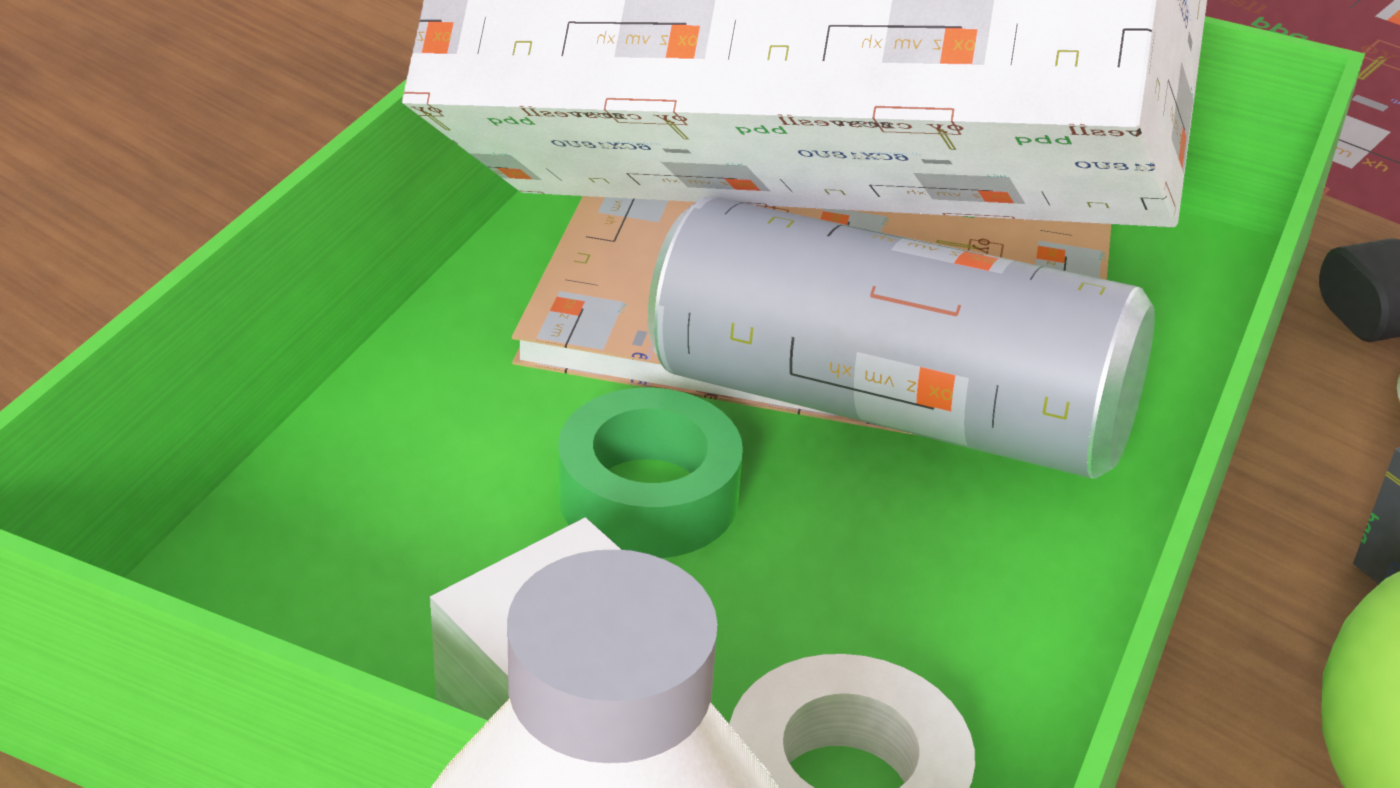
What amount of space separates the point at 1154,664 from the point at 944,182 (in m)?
0.137

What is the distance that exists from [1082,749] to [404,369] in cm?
23.3

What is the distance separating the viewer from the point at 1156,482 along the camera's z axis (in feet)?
1.779

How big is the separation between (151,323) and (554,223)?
0.191 metres

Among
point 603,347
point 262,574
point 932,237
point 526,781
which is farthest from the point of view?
point 932,237

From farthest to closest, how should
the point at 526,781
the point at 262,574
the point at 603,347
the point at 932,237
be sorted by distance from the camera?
the point at 932,237
the point at 603,347
the point at 262,574
the point at 526,781

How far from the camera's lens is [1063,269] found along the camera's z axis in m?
0.607

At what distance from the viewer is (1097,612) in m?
0.499

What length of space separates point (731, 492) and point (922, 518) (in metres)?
0.057

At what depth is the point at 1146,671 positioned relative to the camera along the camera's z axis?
41.7cm

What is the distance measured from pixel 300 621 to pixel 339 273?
11.6cm

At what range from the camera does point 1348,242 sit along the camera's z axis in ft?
2.143

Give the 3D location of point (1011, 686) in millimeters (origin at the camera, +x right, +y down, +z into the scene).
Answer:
(80, 75, 477)

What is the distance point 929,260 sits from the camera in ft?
1.652

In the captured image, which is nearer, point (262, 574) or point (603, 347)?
point (262, 574)

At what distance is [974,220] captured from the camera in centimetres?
62.7

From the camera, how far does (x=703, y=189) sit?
538mm

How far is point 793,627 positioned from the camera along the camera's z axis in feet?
1.605

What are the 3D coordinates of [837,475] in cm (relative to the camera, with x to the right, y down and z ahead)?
(4.0, 2.4, 53.8)

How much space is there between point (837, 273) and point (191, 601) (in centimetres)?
19.2

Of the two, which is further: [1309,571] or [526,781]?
[1309,571]

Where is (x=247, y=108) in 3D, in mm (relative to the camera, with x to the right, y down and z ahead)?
(-168, -106, 688)

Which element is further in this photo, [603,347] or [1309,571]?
[603,347]
